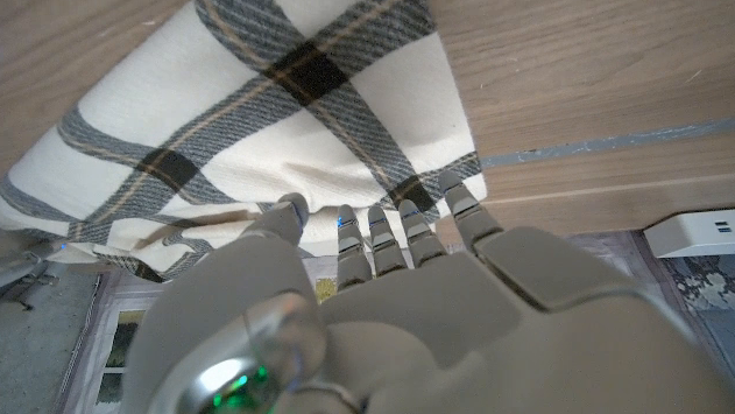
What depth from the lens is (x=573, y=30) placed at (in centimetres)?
15.3

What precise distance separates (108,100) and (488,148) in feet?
0.995

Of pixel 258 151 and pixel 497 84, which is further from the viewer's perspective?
pixel 258 151

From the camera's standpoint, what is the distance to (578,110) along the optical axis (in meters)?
0.207

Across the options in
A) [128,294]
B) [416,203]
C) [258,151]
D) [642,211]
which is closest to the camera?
[258,151]

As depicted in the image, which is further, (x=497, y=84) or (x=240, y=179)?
(x=240, y=179)

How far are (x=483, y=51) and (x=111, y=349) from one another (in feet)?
3.101

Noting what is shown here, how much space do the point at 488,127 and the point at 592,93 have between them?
68mm

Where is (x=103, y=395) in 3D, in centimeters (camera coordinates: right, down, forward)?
(-62.6, 41.0, 58.8)

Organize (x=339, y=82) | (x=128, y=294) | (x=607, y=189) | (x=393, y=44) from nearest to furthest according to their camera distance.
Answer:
(x=393, y=44) < (x=339, y=82) < (x=607, y=189) < (x=128, y=294)

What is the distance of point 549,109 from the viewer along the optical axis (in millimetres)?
205

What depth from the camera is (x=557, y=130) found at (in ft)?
0.744

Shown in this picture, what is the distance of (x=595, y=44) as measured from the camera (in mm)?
161

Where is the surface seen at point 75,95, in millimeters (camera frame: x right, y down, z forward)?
(-205, -72, 178)

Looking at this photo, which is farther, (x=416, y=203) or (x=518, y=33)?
(x=416, y=203)

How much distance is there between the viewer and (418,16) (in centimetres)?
13.6

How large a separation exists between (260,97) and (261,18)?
5.6cm

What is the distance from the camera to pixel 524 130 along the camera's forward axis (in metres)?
0.226

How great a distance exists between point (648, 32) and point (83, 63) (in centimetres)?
33.8

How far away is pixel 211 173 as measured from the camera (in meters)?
0.248

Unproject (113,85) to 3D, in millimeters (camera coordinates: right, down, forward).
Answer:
(-169, -74, 170)

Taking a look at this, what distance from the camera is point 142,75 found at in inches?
6.42
